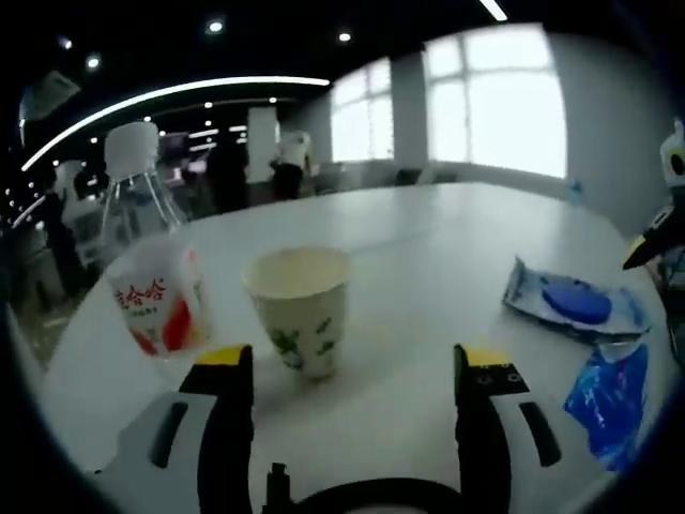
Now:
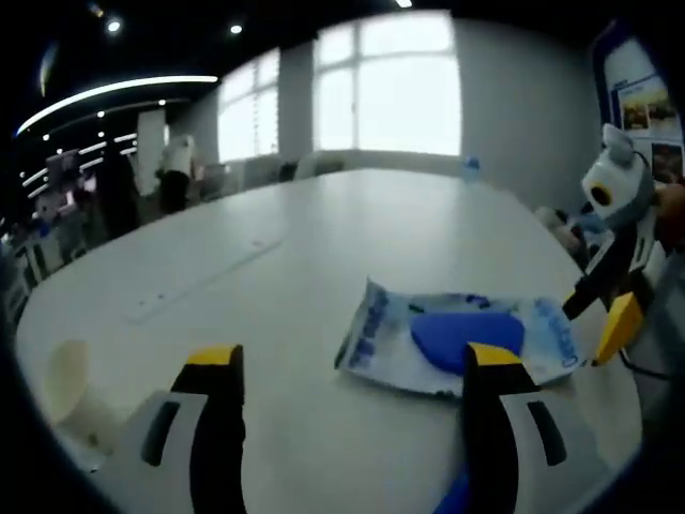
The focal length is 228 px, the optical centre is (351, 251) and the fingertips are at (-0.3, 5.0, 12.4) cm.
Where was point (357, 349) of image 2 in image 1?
[514, 293]
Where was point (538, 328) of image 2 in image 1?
[621, 305]
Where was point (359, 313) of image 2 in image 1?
[513, 273]
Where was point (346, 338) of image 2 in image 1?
[508, 286]
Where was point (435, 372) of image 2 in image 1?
[560, 315]
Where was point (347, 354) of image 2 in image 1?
[509, 295]
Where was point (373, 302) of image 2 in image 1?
[520, 269]
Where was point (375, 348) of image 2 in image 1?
[523, 296]
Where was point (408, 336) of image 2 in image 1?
[540, 295]
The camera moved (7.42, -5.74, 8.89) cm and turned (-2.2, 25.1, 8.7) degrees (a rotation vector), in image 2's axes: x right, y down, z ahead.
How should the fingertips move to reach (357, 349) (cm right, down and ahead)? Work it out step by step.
Same point in image 1: (514, 293)
Lens distortion: large, but it has little effect on this depth
With the camera's turn undone = (514, 293) rotated by (2.2, -25.1, -8.7) degrees = (396, 264)
Parallax in y = 264 - 349 = -85 px
Pixels from centre = 264 - 251 = 13 px
Depth = (focal length * move down - pixels from centre * move ahead) / parallax = (228 * (-5.74) - 13 * 8.89) / (-85) = (-1308.72 - 115.57) / (-85) = -1424.29 / (-85) = 16.8 cm
Right of the camera ≈ 0.5 cm
Down from the camera ≈ 7.7 cm
From the fingertips = (right, down, depth) - fingertips = (0.5, 7.7, 16.8) - (-0.3, 5.0, 12.4) = (0.8, 2.7, 4.4) cm
If I closed now, would that point be between the fingertips? no
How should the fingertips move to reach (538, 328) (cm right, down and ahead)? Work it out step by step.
Same point in image 1: (621, 305)
Lens distortion: too large to triangulate
Depth ≈ 14.9 cm
Right of the camera ≈ 17.5 cm
Down from the camera ≈ 7.2 cm
From the fingertips = (right, down, depth) - fingertips = (17.5, 7.2, 14.9) - (-0.3, 5.0, 12.4) = (17.8, 2.2, 2.5) cm
If I closed now, would that point be between the fingertips? no
